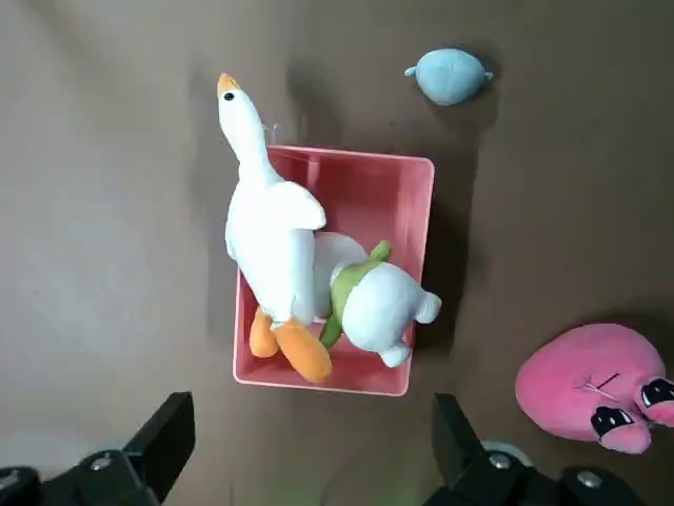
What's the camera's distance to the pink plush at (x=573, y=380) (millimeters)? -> 545 mm.
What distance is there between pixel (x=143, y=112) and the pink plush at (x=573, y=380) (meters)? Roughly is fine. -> 0.72 m.
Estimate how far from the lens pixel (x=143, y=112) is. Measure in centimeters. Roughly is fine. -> 61 cm.
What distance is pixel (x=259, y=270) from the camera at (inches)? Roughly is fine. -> 18 in.
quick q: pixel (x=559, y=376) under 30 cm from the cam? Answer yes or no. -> No.
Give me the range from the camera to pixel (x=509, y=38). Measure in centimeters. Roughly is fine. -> 58 cm.
